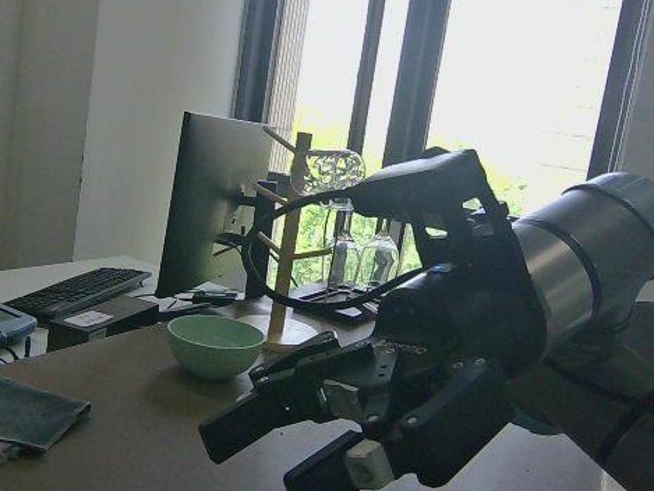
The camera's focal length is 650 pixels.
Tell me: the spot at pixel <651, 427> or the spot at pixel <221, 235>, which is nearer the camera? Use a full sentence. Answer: Of the spot at pixel <651, 427> and the spot at pixel <221, 235>, the shallower in depth is the spot at pixel <651, 427>.
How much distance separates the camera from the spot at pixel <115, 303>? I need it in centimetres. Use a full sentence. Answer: The camera is separated from the spot at pixel <115, 303> by 123.0 centimetres.
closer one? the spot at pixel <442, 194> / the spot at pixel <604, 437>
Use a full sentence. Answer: Comparing the spot at pixel <442, 194> with the spot at pixel <604, 437>, the nearer to the camera is the spot at pixel <442, 194>.
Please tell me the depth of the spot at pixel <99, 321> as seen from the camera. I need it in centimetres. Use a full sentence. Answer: The depth of the spot at pixel <99, 321> is 111.2 centimetres.
